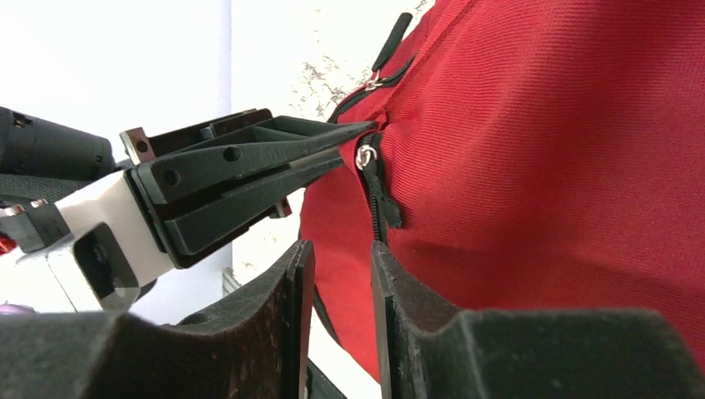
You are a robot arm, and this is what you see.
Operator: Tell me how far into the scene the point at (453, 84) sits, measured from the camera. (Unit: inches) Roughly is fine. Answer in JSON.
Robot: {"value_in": 6}
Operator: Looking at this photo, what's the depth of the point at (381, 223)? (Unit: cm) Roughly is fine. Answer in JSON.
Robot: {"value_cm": 19}
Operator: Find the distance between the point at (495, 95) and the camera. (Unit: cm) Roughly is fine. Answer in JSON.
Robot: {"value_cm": 14}
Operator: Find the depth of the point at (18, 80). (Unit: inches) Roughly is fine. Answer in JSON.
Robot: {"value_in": 22}
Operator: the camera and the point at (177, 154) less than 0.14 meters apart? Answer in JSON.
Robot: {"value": false}
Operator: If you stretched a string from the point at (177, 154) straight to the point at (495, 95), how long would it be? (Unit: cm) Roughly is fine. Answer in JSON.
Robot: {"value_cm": 15}
